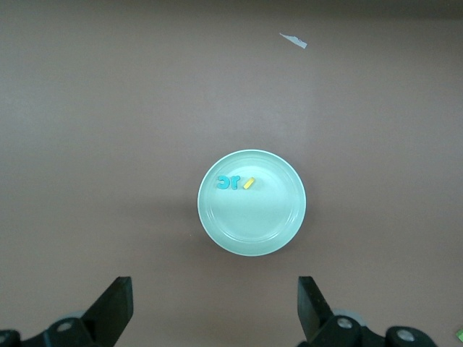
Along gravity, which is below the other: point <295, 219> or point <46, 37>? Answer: point <46, 37>
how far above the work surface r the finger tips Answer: around 37.5 centimetres
